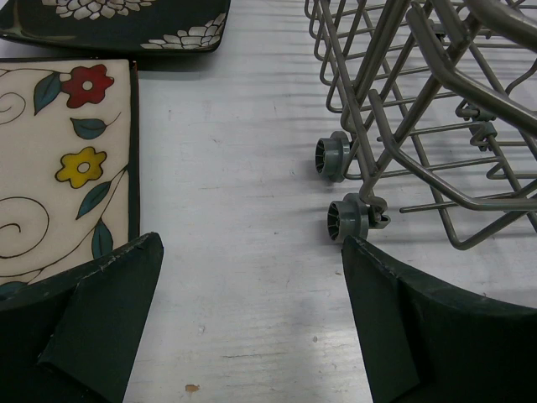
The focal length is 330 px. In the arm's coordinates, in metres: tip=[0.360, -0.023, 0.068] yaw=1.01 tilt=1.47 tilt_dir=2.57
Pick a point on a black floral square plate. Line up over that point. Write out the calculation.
Black floral square plate: at (132, 27)
Where the gripper would land: (244, 287)
Offset right in the image ~ -0.115 m
Offset up in the image ~ 0.242 m
Image right, in the arm's axes = (cos(yaw), sin(yaw)) = (cos(1.01), sin(1.01)) = (0.532, 0.847)
Image up, in the arm's axes = (-sin(yaw), cos(yaw)) = (-0.847, 0.532)
Move = offset right * image right + offset up * image up = -0.115 * (0.532, 0.847) + 0.242 * (-0.847, 0.532) = (-0.266, 0.031) m
Goal = tip + move = (0.360, -0.023) + (-0.266, 0.031) = (0.094, 0.008) m
Length of the move = sqrt((-0.266)**2 + 0.031**2) = 0.268 m
Already lined up (within 0.02 m)? 0.268 >= 0.02, so no
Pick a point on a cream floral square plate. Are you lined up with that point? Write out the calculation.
Cream floral square plate: at (70, 205)
Where the gripper would land: (244, 287)
Offset right in the image ~ -0.113 m
Offset up in the image ~ 0.045 m
Image right, in the arm's axes = (cos(yaw), sin(yaw)) = (cos(1.01), sin(1.01)) = (0.532, 0.847)
Image up, in the arm's axes = (-sin(yaw), cos(yaw)) = (-0.847, 0.532)
Move = offset right * image right + offset up * image up = -0.113 * (0.532, 0.847) + 0.045 * (-0.847, 0.532) = (-0.098, -0.072) m
Goal = tip + move = (0.360, -0.023) + (-0.098, -0.072) = (0.262, -0.095) m
Length of the move = sqrt((-0.098)**2 + (-0.072)**2) = 0.122 m
Lined up (within 0.02 m)? 0.122 >= 0.02, so no
